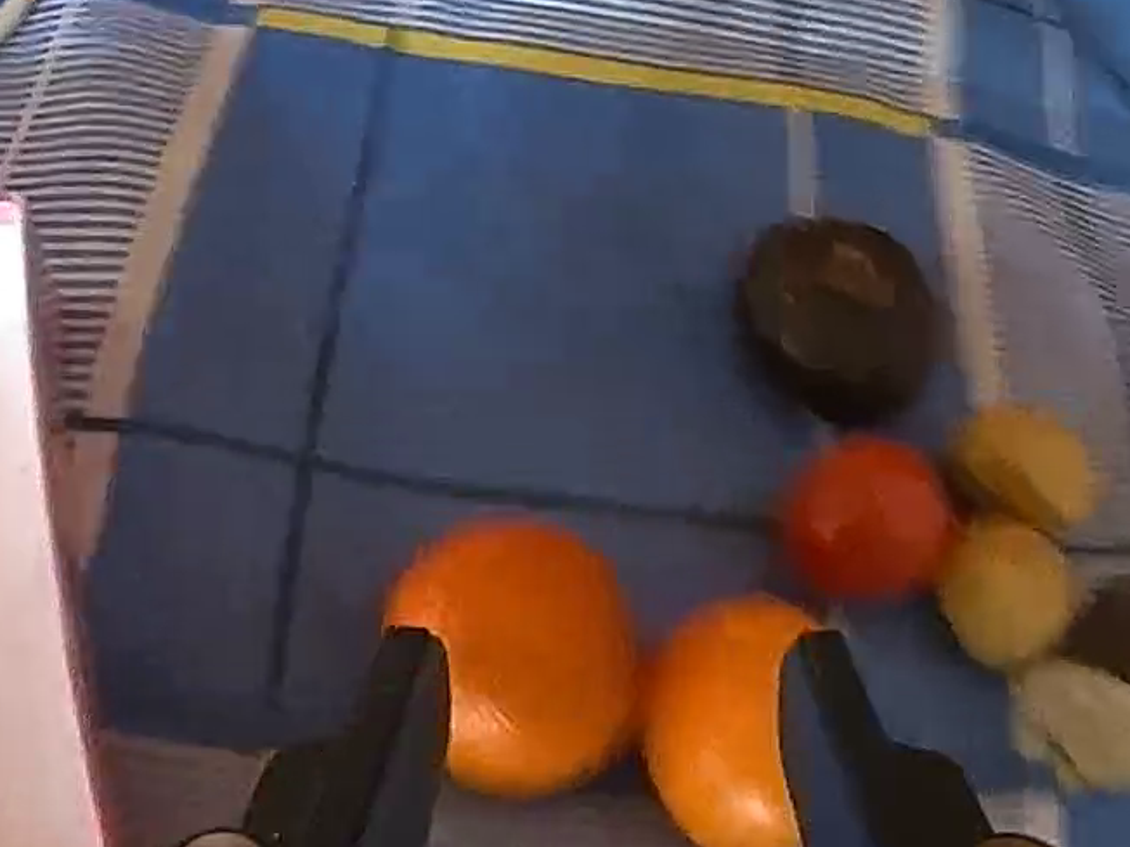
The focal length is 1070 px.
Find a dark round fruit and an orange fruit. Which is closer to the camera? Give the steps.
Dark round fruit: pixel (834, 291), depth ≈ 20.0 cm
Orange fruit: pixel (526, 612), depth ≈ 14.0 cm
Compare the depths: 14.0 < 20.0
Answer: orange fruit
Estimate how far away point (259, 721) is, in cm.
15.3
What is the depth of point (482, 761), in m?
0.14
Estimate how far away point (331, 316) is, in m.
0.20
